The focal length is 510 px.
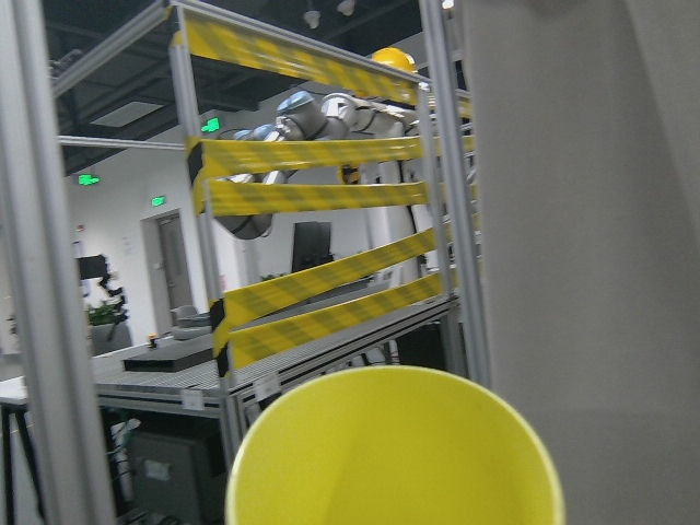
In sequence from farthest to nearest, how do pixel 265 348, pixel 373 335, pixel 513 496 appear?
pixel 373 335 → pixel 265 348 → pixel 513 496

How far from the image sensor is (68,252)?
12.68 inches

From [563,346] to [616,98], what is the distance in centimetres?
32.9

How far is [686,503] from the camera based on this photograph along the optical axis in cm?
64.2

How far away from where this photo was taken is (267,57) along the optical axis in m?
1.43

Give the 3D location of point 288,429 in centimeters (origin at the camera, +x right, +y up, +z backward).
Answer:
(-2.0, -5.2, -16.0)

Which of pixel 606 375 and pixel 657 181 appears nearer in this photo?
pixel 657 181

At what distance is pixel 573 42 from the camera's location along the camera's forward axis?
65.2cm

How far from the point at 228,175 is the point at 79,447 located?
41.68 inches

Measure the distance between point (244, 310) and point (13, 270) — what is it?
39.28 inches

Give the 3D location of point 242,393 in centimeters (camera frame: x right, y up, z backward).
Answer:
(-26.0, -31.0, -122.5)

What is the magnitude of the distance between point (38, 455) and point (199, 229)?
912 millimetres

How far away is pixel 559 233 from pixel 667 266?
133 mm

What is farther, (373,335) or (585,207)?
(373,335)

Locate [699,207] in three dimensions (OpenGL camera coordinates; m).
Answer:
(0.373, 0.061, -0.540)

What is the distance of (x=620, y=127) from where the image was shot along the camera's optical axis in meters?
0.62

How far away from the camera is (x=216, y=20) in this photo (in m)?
1.25

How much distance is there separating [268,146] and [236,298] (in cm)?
45.7

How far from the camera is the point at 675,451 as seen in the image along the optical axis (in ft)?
2.11

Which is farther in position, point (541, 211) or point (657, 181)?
point (541, 211)

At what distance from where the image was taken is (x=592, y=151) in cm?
65.3

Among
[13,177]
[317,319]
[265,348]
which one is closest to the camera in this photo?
[13,177]

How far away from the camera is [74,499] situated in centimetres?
31.9
